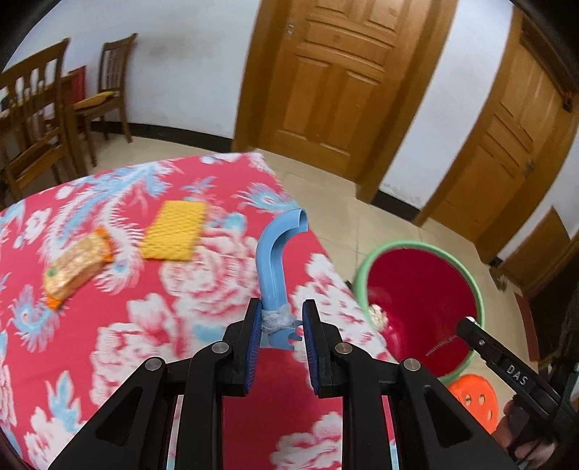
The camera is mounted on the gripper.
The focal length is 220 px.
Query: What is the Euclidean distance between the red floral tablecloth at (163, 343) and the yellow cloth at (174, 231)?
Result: 115 millimeters
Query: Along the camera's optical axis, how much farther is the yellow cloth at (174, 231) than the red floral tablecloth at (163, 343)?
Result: 61 millimeters
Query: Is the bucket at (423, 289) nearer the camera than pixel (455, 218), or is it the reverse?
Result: the bucket at (423, 289)
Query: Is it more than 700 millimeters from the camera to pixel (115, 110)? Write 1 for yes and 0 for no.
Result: 1
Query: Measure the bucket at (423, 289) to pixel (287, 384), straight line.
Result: 366 millimeters
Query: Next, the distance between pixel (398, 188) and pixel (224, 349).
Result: 1460 millimeters
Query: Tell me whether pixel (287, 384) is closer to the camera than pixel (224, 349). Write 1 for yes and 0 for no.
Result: 0
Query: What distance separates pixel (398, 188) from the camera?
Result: 1258 millimeters
